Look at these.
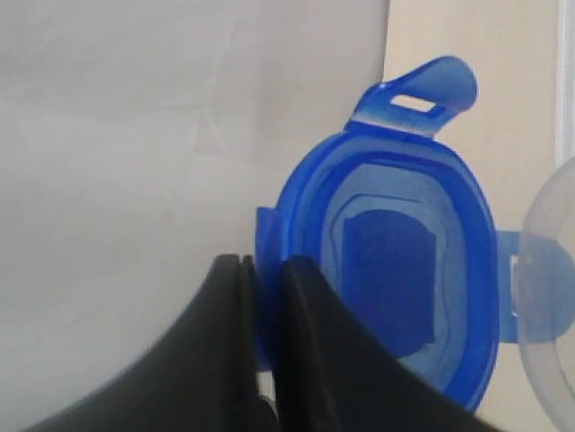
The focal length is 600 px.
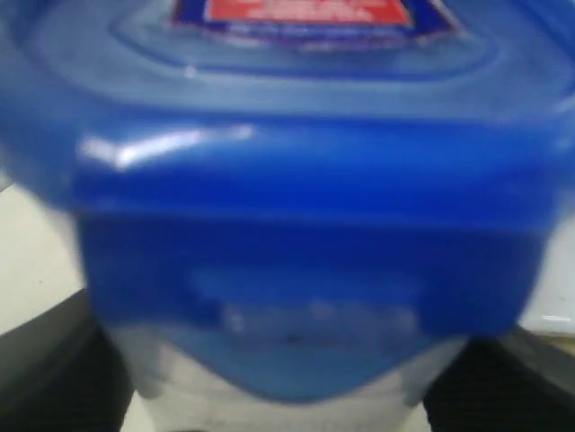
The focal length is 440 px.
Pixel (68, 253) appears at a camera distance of 13.3 in.
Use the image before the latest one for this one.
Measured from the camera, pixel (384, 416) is 2.7 in away.
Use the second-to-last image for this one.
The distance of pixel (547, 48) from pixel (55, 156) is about 15.8 in.
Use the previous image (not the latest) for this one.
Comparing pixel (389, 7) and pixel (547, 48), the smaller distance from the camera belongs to pixel (547, 48).
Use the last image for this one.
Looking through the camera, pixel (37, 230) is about 14.8 in away.
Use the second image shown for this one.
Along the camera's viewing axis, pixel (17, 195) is 17.4 in out.
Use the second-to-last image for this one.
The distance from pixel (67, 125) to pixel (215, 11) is 7.1 in.
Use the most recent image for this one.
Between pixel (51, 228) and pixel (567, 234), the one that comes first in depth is pixel (567, 234).
